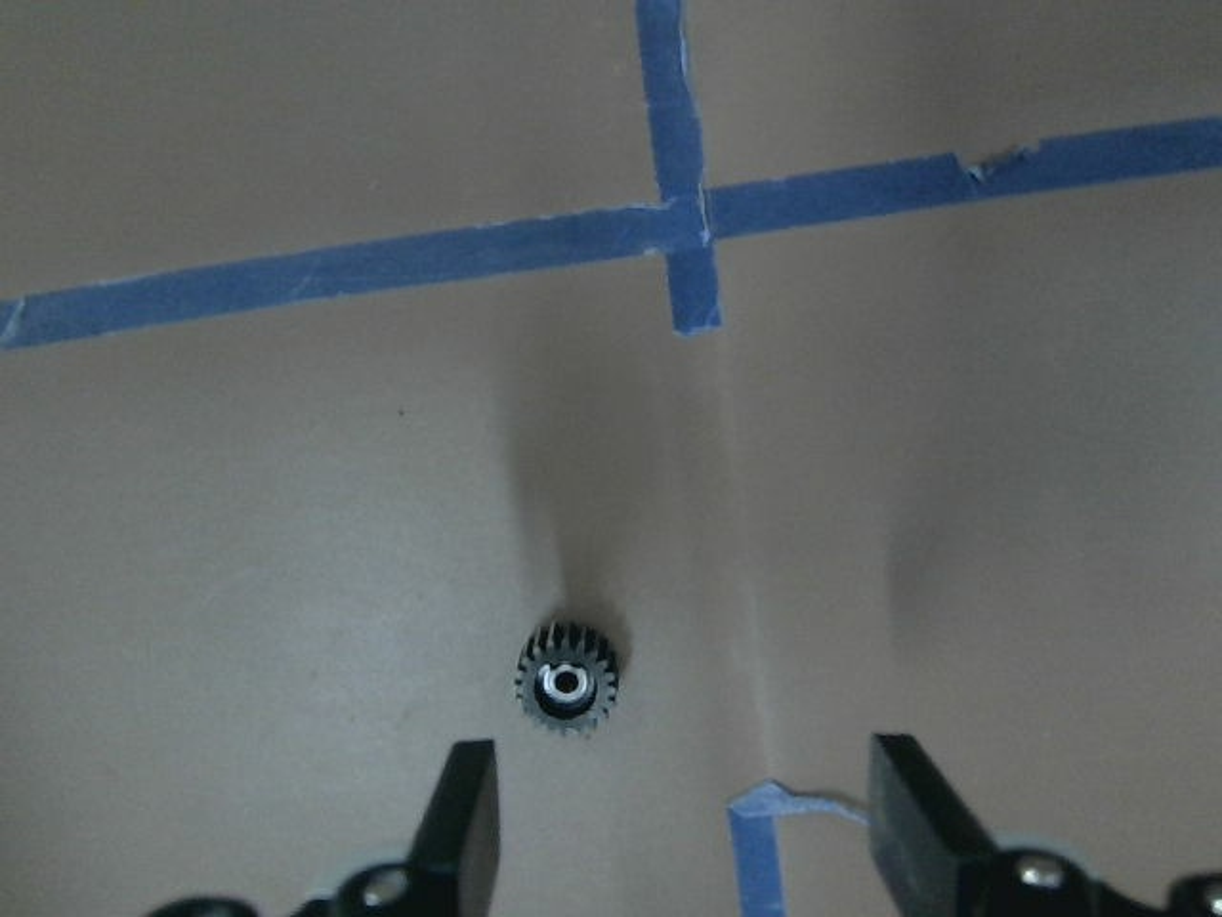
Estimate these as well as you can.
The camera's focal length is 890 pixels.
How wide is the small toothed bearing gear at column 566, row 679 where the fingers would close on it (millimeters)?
About 21 mm.
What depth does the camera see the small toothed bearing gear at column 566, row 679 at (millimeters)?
About 188 mm.
